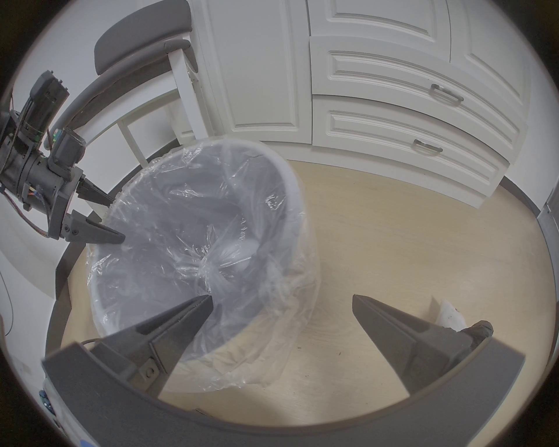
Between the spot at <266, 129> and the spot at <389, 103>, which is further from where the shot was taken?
spot at <266, 129>
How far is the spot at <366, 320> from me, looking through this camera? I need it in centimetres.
7.1
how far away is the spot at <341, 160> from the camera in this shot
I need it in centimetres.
52.8
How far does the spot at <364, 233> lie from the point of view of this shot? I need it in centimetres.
35.8
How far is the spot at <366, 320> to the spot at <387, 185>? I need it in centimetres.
55.7
